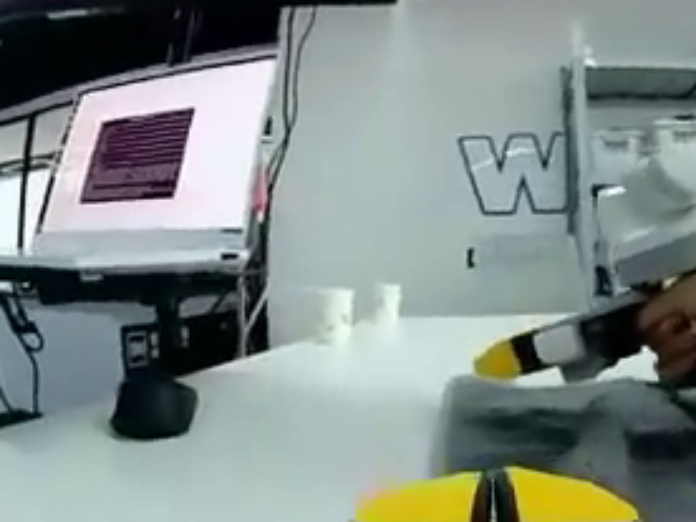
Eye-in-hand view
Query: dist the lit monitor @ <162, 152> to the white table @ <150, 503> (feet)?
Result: approx 1.5 feet
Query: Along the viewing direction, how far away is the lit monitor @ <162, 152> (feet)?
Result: The depth is 2.0 feet.
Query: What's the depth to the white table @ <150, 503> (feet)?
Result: That's 0.8 feet.
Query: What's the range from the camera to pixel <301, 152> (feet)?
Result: 9.7 feet or so.
